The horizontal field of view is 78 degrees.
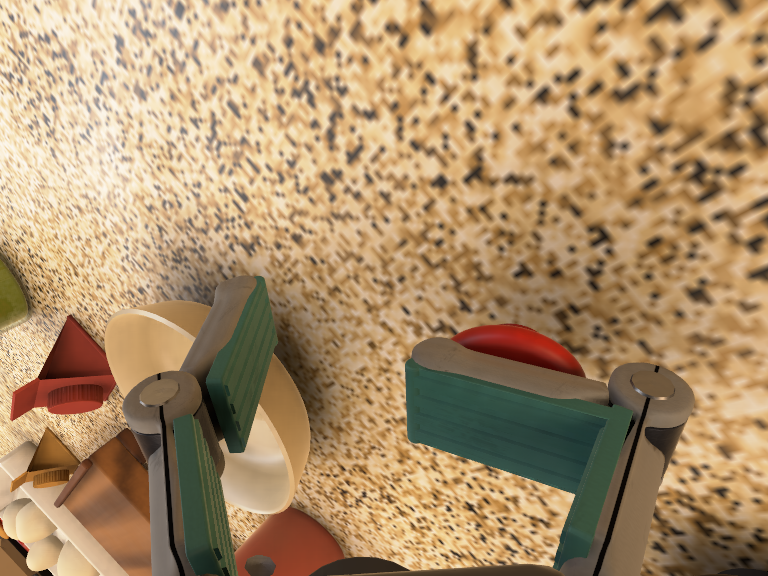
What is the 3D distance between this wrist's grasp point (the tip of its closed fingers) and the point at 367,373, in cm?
5.5

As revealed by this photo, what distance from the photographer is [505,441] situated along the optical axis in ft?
0.33

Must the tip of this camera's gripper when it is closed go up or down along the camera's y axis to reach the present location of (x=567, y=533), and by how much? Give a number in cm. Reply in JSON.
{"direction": "down", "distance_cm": 2.6}

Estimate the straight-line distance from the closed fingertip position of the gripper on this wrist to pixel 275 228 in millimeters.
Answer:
61

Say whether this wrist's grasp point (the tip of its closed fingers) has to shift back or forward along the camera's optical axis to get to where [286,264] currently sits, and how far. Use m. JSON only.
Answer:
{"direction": "forward", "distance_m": 0.043}

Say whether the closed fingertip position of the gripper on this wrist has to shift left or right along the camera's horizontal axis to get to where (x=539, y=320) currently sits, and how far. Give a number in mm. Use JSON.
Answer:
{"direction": "right", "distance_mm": 47}

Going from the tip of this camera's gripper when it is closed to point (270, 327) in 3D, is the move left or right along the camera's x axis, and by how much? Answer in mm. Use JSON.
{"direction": "left", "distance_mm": 31}

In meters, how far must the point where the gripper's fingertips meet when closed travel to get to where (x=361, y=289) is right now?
0.03

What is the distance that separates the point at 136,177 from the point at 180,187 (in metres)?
0.03

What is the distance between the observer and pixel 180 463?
0.08m

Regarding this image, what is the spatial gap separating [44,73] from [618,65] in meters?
0.22

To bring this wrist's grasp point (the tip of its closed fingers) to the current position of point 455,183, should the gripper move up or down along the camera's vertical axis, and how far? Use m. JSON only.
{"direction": "up", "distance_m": 0.038}

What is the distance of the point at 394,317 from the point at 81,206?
0.587ft

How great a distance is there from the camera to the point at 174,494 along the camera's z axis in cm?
7.9

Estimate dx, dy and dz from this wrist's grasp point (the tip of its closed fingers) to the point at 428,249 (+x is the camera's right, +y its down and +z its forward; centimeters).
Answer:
(1.6, -2.2, 0.7)

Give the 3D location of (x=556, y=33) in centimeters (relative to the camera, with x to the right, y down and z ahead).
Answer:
(3.6, -5.3, 10.0)

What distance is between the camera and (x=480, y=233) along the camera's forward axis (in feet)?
0.43

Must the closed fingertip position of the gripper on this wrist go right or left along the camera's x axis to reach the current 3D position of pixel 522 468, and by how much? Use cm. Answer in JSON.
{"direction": "right", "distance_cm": 3.3}

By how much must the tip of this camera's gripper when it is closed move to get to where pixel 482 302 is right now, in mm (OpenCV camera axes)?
(32, -6, 6)

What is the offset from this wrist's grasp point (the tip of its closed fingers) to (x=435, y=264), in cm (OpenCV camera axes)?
(1.8, -1.7, 0.8)
